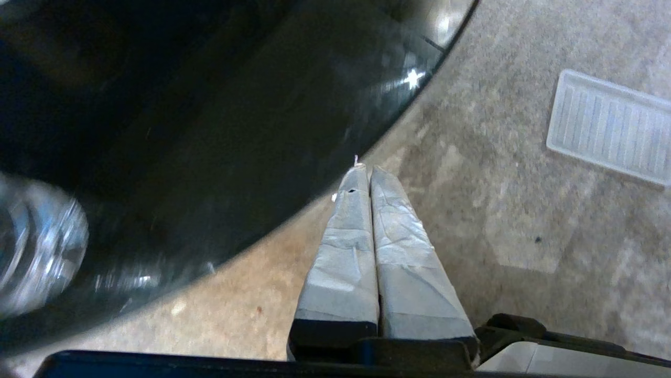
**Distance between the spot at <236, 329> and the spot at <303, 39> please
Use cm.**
around 54cm

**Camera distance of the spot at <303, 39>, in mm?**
around 234mm

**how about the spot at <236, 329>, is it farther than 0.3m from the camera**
yes

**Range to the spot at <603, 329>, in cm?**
around 65cm

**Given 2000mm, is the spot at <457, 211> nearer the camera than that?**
yes

